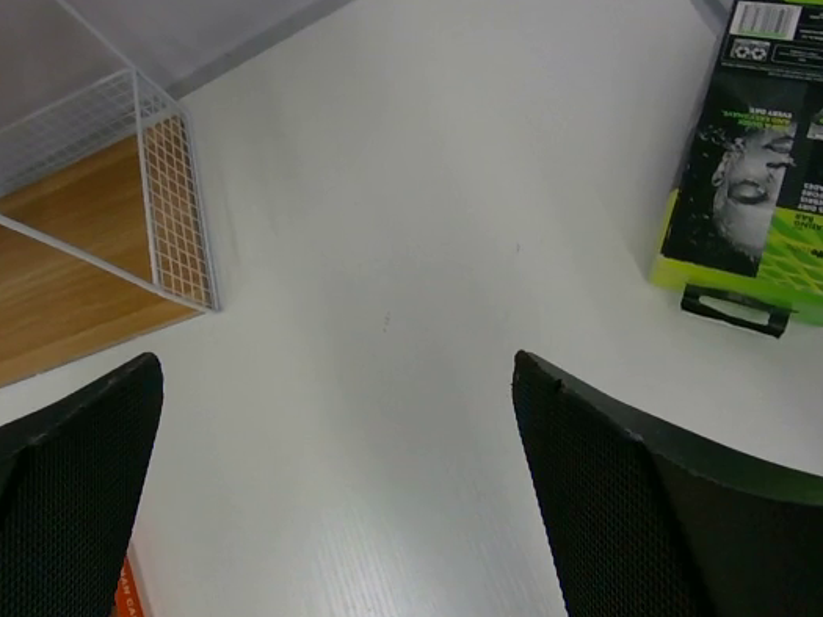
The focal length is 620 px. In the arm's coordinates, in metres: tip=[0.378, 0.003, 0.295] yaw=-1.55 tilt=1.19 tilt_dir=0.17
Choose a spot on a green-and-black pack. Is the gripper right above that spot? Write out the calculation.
Green-and-black pack: at (767, 163)
Spot straight below the gripper: (488, 431)
Error right in the picture ≈ 0.172 m
Error up in the picture ≈ 0.137 m
Picture right, in the arm's axes = (cos(yaw), sin(yaw)) = (cos(-1.55), sin(-1.55)) = (0.021, -1.000)
Picture up, in the arm's axes = (-sin(yaw), cos(yaw)) = (1.000, 0.021)
Move = error right × picture right + error up × picture up = 0.172 × (0.021, -1.000) + 0.137 × (1.000, 0.021) = (0.141, -0.169) m
Target = tip + move = (0.378, 0.003) + (0.141, -0.169) = (0.519, -0.166) m
Length of the move = √(0.141² + (-0.169)²) = 0.220 m
Lined up (within 0.02 m)? 0.220 ≥ 0.02, so no
